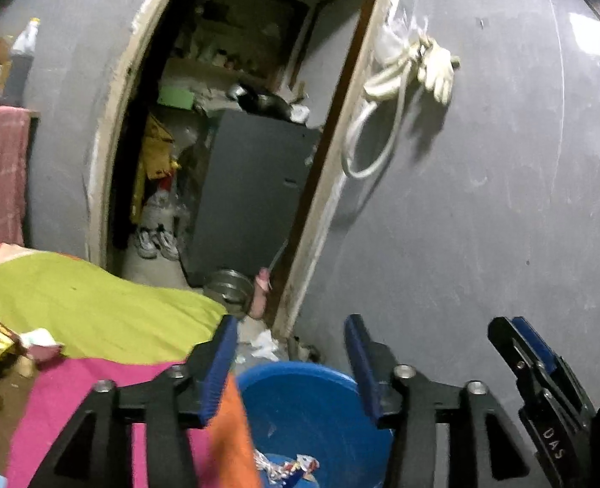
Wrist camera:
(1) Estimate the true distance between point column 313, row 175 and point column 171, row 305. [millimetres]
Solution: 743 mm
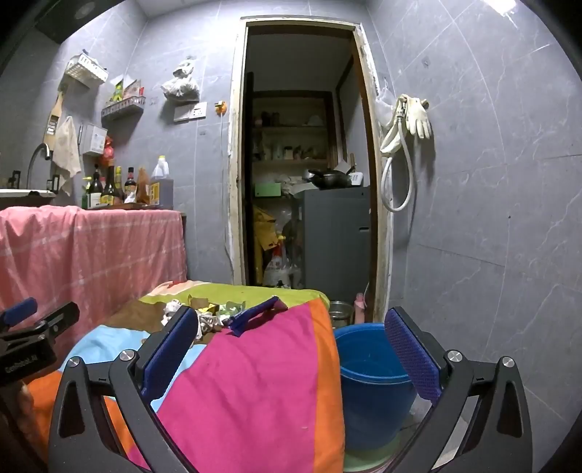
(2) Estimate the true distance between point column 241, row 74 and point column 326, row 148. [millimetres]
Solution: 1438 mm
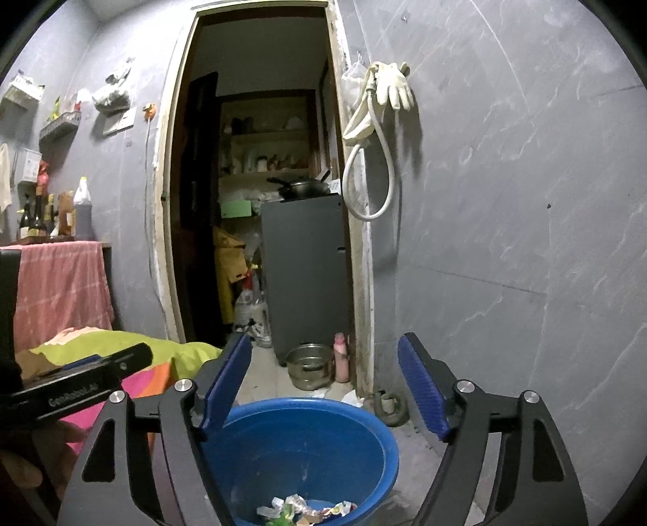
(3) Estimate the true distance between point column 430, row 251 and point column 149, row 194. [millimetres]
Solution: 935 mm
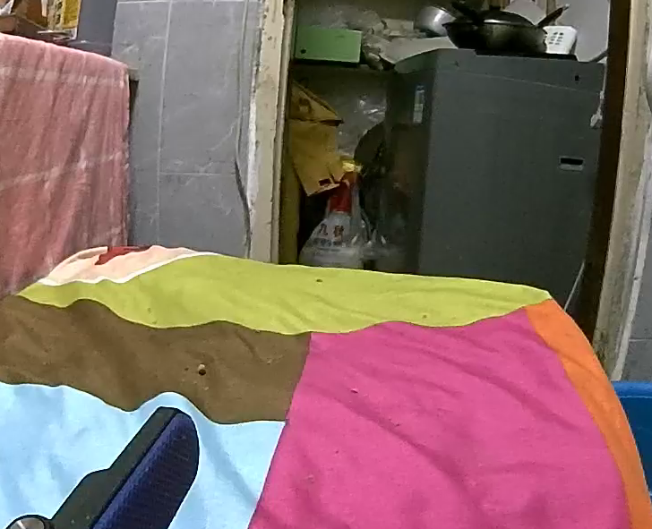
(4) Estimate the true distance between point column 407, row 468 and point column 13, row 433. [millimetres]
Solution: 198 mm
